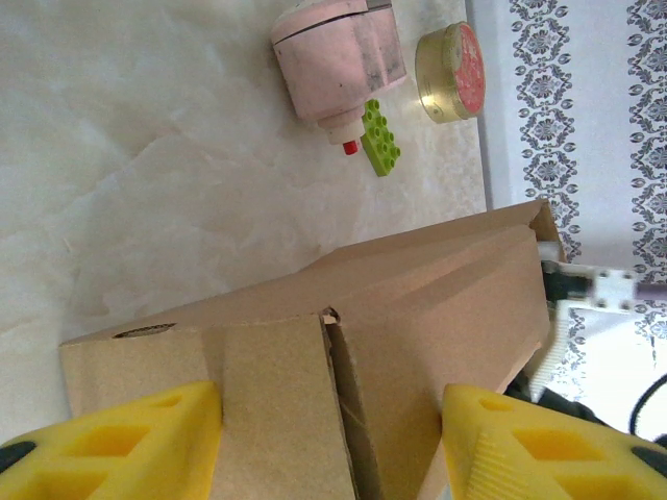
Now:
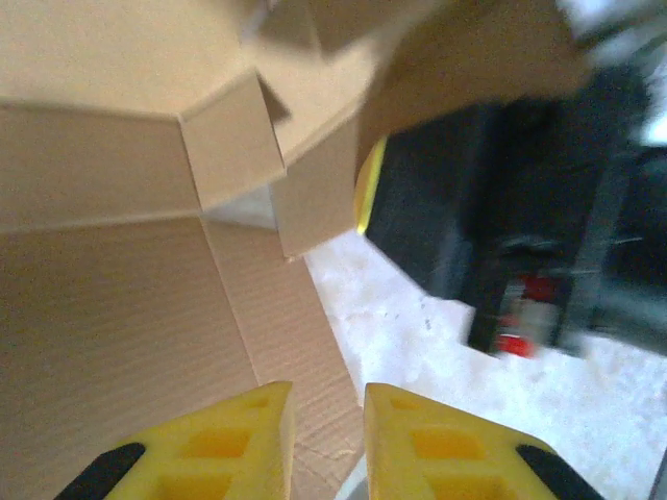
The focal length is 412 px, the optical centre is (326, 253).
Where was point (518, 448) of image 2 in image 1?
on the gripper
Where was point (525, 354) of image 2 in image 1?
moved
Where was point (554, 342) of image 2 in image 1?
moved
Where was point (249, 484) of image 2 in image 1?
on the gripper
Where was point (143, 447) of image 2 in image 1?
on the gripper
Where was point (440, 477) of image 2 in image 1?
on the gripper
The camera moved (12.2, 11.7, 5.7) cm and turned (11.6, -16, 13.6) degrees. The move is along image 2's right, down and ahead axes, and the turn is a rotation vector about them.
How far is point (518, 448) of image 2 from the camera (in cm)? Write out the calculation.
In image 1: it moves with the camera, so can't triangulate
Estimated depth ≈ 6.3 cm
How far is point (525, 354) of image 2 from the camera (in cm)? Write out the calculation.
In image 1: it moved, so can't triangulate
Estimated depth ≈ 9.4 cm
